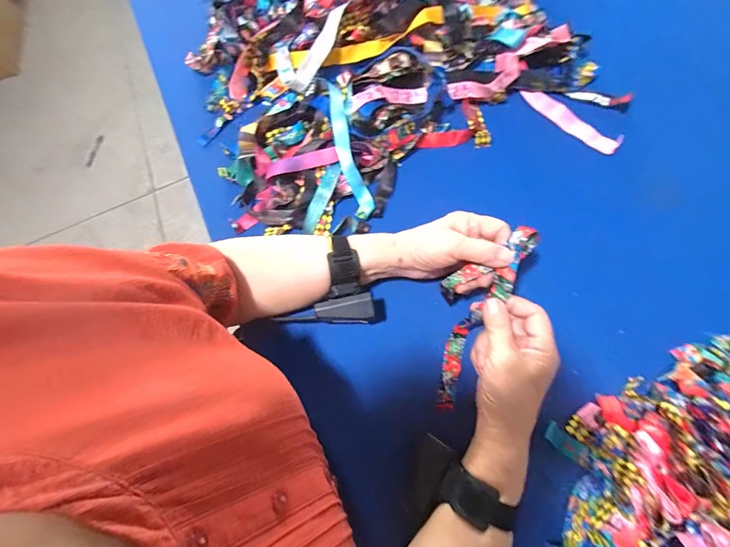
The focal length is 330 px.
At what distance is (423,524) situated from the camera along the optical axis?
1.096 feet

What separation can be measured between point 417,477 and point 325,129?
44.9cm

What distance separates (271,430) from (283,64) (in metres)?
0.498

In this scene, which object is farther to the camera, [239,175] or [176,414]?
[239,175]

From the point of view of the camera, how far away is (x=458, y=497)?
31.2 centimetres

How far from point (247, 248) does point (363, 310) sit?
0.160 m

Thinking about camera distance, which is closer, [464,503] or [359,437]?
[464,503]

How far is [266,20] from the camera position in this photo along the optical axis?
524mm

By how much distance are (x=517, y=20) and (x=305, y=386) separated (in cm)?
60.7

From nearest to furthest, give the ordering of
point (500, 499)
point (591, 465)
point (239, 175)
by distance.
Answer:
point (500, 499) → point (591, 465) → point (239, 175)

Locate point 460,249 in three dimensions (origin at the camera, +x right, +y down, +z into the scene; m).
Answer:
(0.100, -0.025, 0.347)

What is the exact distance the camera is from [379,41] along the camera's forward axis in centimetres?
47.9

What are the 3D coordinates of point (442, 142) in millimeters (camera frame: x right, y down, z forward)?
(113, -192, 483)

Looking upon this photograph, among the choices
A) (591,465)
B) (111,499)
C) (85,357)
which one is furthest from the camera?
(591,465)

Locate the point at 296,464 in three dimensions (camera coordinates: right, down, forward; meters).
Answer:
(-0.053, 0.146, 0.252)

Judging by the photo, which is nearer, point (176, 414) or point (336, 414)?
point (176, 414)

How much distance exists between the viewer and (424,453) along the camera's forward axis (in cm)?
35.7

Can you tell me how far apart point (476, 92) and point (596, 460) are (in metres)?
0.485

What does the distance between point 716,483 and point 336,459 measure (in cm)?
36.9

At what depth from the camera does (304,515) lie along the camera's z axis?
23.2 cm

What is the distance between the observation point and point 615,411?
0.343 m

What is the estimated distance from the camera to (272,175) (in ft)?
1.548

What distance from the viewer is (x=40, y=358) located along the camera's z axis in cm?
18.5
